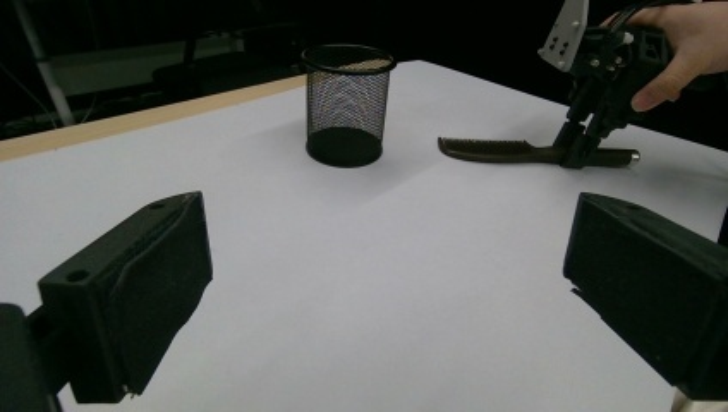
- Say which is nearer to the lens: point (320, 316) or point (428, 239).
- It looks like point (320, 316) is nearer.
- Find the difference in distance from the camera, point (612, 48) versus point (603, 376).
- I'd say 4.7 inches.
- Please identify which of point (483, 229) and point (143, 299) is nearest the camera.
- That's point (143, 299).
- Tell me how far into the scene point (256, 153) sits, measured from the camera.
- The camera is 15.3 inches from point (256, 153).
